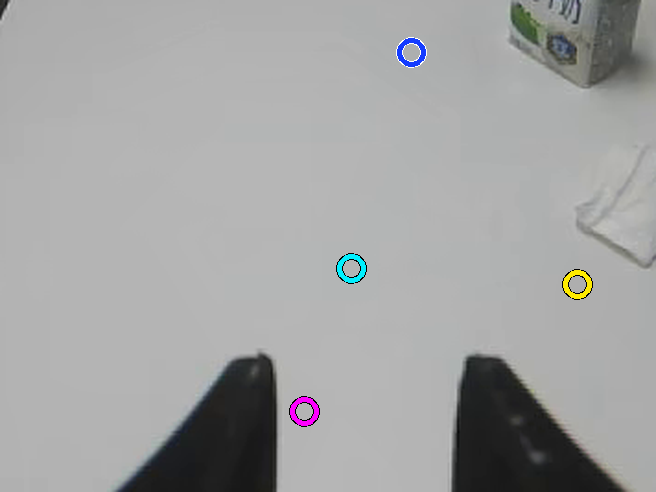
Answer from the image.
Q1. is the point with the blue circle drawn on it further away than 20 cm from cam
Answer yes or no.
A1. Yes.

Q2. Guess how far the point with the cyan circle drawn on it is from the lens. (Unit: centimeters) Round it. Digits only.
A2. 43

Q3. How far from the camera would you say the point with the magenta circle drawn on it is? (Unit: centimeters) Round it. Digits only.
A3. 39

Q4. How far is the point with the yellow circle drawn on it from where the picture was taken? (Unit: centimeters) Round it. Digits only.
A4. 41

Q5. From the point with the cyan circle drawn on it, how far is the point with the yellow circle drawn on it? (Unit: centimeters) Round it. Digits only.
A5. 11

